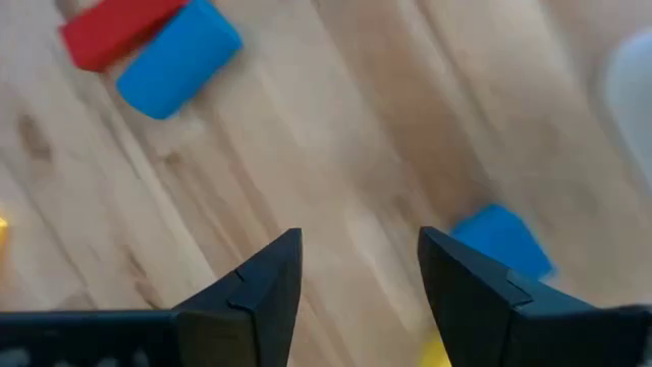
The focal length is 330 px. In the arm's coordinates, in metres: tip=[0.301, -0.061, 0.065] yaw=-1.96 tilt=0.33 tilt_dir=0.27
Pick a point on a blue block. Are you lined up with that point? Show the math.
Blue block: pixel (494, 232)
Where the gripper would land: (377, 205)
Offset right in the image ~ 0.054 m
Offset up in the image ~ -0.008 m
Image right, in the arm's axes = (cos(yaw), sin(yaw)) = (cos(-1.96), sin(-1.96)) = (-0.379, -0.925)
Image up, in the arm's axes = (-sin(yaw), cos(yaw)) = (0.925, -0.379)
Move = offset right * image right + offset up * image up = 0.054 * (-0.379, -0.925) + (-0.008) * (0.925, -0.379) = (-0.028, -0.047) m
New position = tip + move = (0.301, -0.061) + (-0.028, -0.047) = (0.273, -0.108) m
Length of the move = sqrt((-0.028)**2 + (-0.047)**2) = 0.055 m
Lined up (within 0.02 m)? 0.055 >= 0.02, so no
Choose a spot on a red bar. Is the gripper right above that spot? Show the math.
Red bar: pixel (120, 23)
Where the gripper would land: (377, 205)
Offset right in the image ~ -0.140 m
Offset up in the image ~ 0.098 m
Image right, in the arm's axes = (cos(yaw), sin(yaw)) = (cos(-1.96), sin(-1.96)) = (-0.379, -0.925)
Image up, in the arm's axes = (-sin(yaw), cos(yaw)) = (0.925, -0.379)
Move = offset right * image right + offset up * image up = -0.140 * (-0.379, -0.925) + 0.098 * (0.925, -0.379) = (0.144, 0.092) m
New position = tip + move = (0.301, -0.061) + (0.144, 0.092) = (0.445, 0.031) m
Length of the move = sqrt(0.144**2 + 0.092**2) = 0.171 m
Lined up (within 0.02 m)? 0.171 >= 0.02, so no
